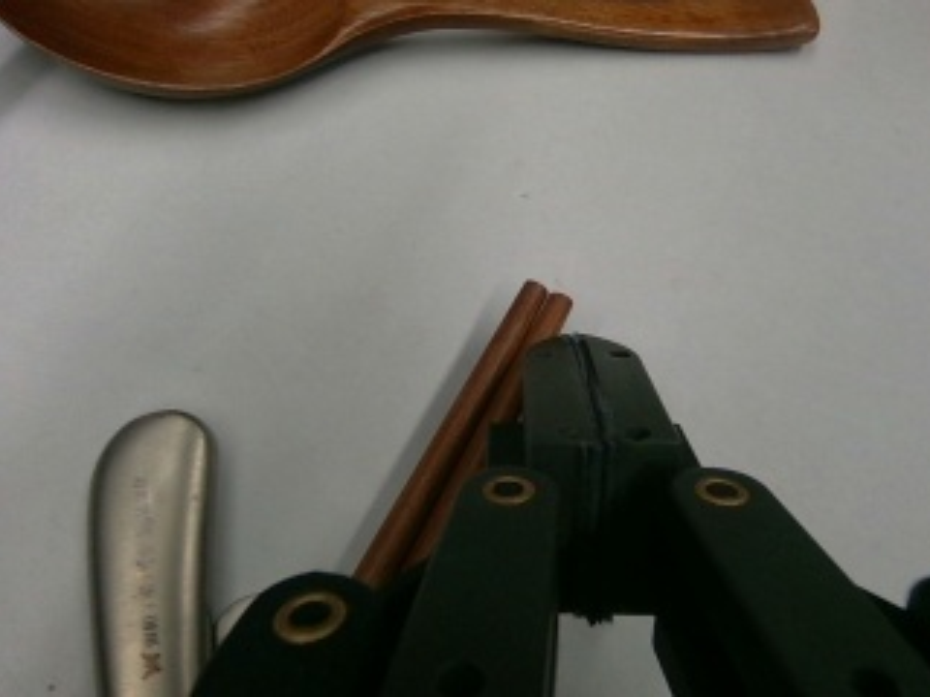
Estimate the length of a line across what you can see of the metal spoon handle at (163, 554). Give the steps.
Real size ≈ 1.6 cm
Opposite edges: (95, 553), (206, 556)
Size in pixels = √((206 - 95)² + (556 - 553)²) = 111 px
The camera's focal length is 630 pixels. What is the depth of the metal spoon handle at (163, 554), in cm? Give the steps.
Depth = focal length · real size / size in pixels = 630 · 1.6 / 111 = 9.1 cm
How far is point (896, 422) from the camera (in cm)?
12.5
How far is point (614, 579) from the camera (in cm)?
6.2
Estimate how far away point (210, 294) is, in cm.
11.8
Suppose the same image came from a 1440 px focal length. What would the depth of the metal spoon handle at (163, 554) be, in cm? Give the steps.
Depth = focal length · real size / size in pixels = 1440 · 1.6 / 111 = 20.8 cm
